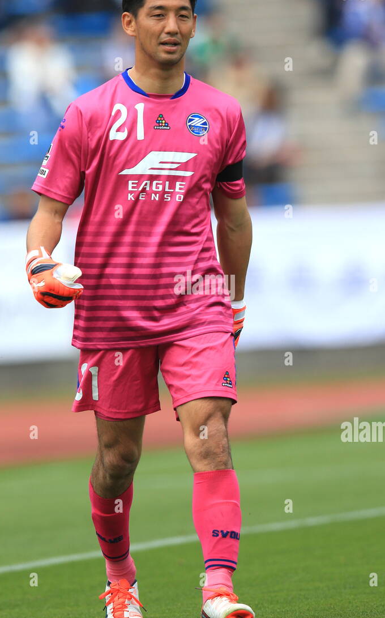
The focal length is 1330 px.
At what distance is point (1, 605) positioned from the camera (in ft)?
21.3

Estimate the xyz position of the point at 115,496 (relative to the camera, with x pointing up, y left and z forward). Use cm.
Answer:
(-84, 34, 595)

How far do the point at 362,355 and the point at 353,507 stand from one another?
9.61 meters

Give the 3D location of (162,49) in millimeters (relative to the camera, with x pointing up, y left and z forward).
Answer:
(1092, 125, 5594)

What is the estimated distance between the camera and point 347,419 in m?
15.0

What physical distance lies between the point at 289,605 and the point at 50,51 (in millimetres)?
17047

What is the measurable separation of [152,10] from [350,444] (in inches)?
325

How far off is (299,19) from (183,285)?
67.7 feet

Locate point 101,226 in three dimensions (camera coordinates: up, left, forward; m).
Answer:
(0.35, 0.39, 5.68)

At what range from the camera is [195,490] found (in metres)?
5.49

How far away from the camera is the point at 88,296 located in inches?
227

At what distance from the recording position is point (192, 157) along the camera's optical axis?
565 cm

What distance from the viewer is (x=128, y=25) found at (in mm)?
5756

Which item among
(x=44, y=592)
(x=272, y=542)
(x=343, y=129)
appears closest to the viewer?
(x=44, y=592)

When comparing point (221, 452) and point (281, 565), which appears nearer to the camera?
point (221, 452)

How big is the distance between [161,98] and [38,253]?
0.87 m

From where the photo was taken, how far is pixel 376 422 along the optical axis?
14.7 m

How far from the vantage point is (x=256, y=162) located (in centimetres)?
2098

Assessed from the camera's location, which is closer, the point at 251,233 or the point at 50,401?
the point at 251,233

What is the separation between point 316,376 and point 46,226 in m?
13.6

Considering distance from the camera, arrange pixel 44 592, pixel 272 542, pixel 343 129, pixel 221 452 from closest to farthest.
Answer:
1. pixel 221 452
2. pixel 44 592
3. pixel 272 542
4. pixel 343 129

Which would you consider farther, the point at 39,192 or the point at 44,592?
the point at 44,592

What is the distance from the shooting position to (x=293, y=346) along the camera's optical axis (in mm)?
18737
